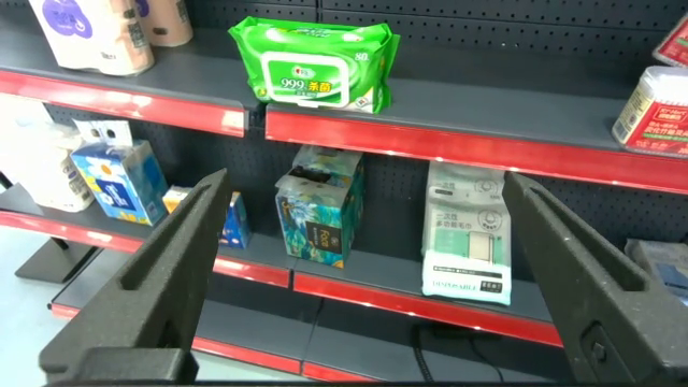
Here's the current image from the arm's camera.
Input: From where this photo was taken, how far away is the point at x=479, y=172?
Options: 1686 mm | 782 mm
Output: 782 mm
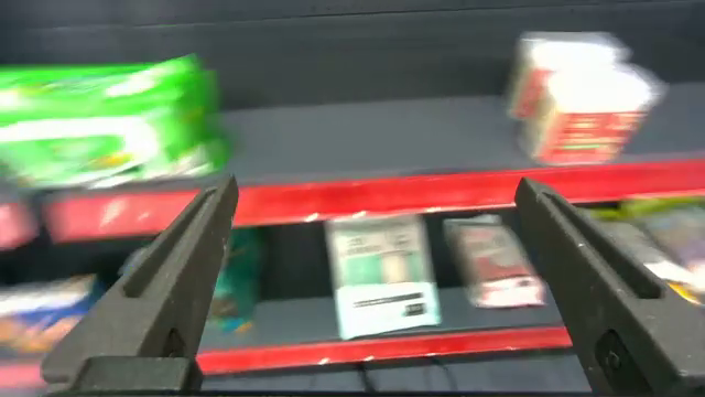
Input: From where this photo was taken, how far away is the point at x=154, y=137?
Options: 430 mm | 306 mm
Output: 306 mm
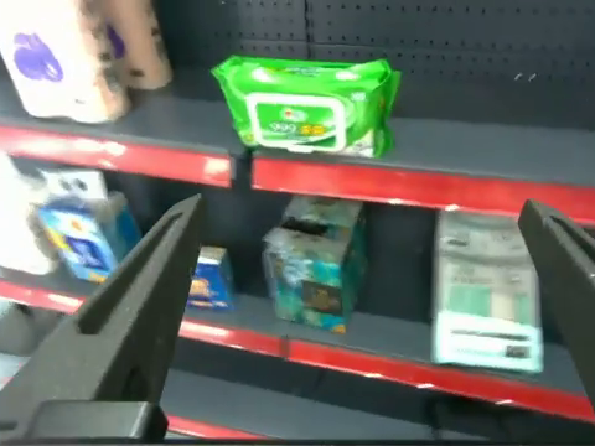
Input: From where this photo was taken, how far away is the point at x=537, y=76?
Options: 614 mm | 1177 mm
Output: 614 mm
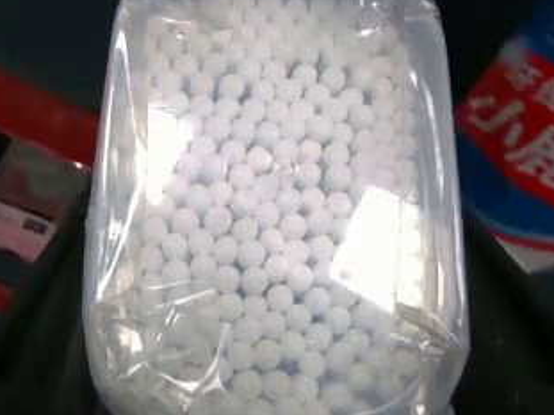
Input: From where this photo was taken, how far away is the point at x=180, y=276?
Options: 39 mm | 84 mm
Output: 84 mm
